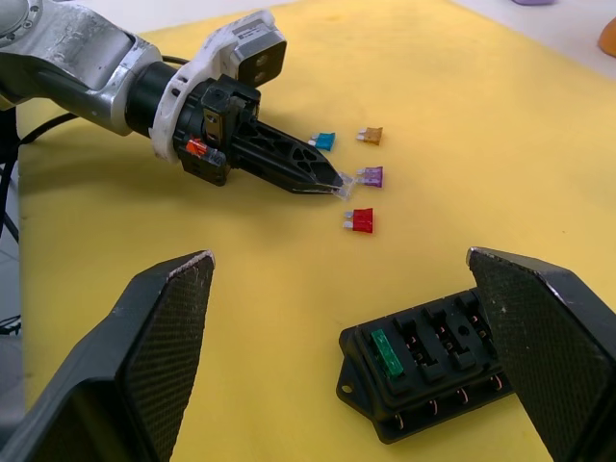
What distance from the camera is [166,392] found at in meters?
0.069

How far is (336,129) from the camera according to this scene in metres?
0.317

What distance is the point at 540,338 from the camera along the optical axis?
73mm

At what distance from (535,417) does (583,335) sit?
0.082 ft

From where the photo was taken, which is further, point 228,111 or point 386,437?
point 228,111

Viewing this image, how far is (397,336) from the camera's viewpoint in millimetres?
166

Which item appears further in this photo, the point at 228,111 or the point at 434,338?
the point at 228,111

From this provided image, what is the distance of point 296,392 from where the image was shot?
17.7 cm

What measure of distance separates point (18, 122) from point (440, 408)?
0.370 metres

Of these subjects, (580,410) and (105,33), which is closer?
(580,410)

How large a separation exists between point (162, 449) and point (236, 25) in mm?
254

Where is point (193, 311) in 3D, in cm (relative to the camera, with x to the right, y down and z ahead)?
(-2.6, 1.9, 8.7)

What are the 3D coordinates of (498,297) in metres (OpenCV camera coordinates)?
(0.047, 0.017, 0.091)

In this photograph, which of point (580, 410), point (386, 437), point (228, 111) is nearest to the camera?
point (580, 410)

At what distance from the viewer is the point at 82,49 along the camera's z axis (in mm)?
226

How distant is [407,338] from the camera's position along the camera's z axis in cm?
16.8

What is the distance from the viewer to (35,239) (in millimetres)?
234

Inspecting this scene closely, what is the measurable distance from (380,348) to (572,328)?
0.329ft

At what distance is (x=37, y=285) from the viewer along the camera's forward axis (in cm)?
21.4

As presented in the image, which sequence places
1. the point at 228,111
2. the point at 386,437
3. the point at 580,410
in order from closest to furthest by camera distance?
the point at 580,410
the point at 386,437
the point at 228,111

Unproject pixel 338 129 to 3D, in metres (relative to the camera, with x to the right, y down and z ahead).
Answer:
(0.027, -0.083, 0.317)

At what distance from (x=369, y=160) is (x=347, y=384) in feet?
0.573

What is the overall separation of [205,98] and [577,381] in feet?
0.700
